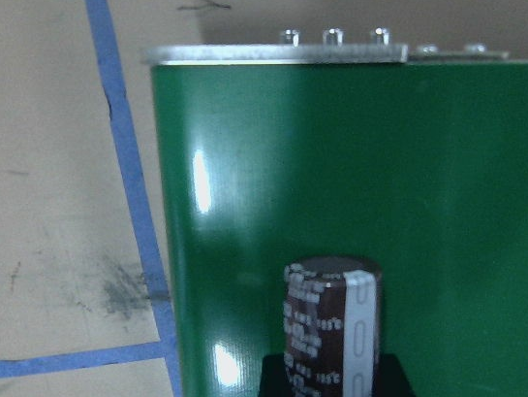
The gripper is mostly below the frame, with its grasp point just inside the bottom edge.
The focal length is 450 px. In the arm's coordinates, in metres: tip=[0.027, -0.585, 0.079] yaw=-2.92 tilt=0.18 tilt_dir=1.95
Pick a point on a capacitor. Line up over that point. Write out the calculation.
Capacitor: pixel (330, 350)
Spot straight below the gripper: (328, 382)
Error right in the picture ≈ -0.002 m
Error up in the picture ≈ 0.027 m
Picture right, in the arm's axes = (cos(yaw), sin(yaw)) = (cos(-2.92), sin(-2.92)) = (-0.976, -0.220)
Picture up, in the arm's axes = (-sin(yaw), cos(yaw)) = (0.220, -0.976)
Move = error right × picture right + error up × picture up = -0.002 × (-0.976, -0.220) + 0.027 × (0.220, -0.976) = (0.008, -0.026) m
Goal = tip + move = (0.027, -0.585) + (0.008, -0.026) = (0.035, -0.611) m
Distance to move = √(0.008² + (-0.026)²) = 0.027 m
Lined up to begin with (within 0.02 m)? 0.027 ≥ 0.02, so no
